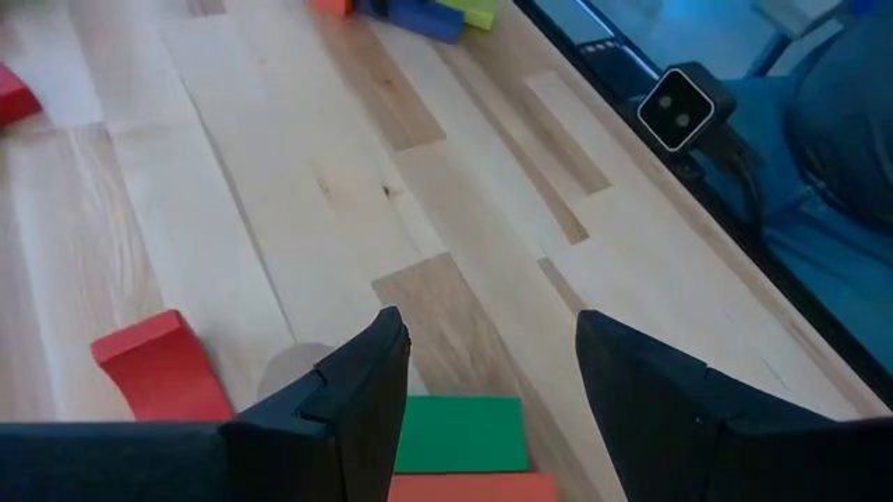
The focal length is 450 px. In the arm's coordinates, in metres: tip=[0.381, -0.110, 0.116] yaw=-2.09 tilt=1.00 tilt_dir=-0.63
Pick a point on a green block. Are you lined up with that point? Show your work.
Green block: at (461, 432)
Spot straight below the gripper: (440, 436)
Offset right in the picture ≈ 0.008 m
Offset up in the picture ≈ 0.002 m
Picture right, in the arm's axes = (cos(yaw), sin(yaw)) = (cos(-2.09), sin(-2.09)) = (-0.496, -0.868)
Picture up, in the arm's axes = (-sin(yaw), cos(yaw)) = (0.868, -0.496)
Move = offset right × picture right + offset up × picture up = 0.008 × (-0.496, -0.868) + 0.002 × (0.868, -0.496) = (-0.002, -0.008) m
Target = tip + move = (0.381, -0.110) + (-0.002, -0.008) = (0.379, -0.118) m
Distance to move = √((-0.002)² + (-0.008)²) = 0.008 m
Lined up (within 0.02 m)? 0.008 < 0.02, so yes
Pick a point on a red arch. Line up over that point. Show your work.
Red arch: at (159, 370)
Spot straight below the gripper: (440, 436)
Offset right in the picture ≈ -0.109 m
Offset up in the picture ≈ 0.017 m
Picture right, in the arm's axes = (cos(yaw), sin(yaw)) = (cos(-2.09), sin(-2.09)) = (-0.496, -0.868)
Picture up, in the arm's axes = (-sin(yaw), cos(yaw)) = (0.868, -0.496)
Move = offset right × picture right + offset up × picture up = -0.109 × (-0.496, -0.868) + 0.017 × (0.868, -0.496) = (0.069, 0.086) m
Target = tip + move = (0.381, -0.110) + (0.069, 0.086) = (0.450, -0.024) m
Distance to move = √(0.069² + 0.086²) = 0.110 m
Already lined up (within 0.02 m)? 0.110 ≥ 0.02, so no
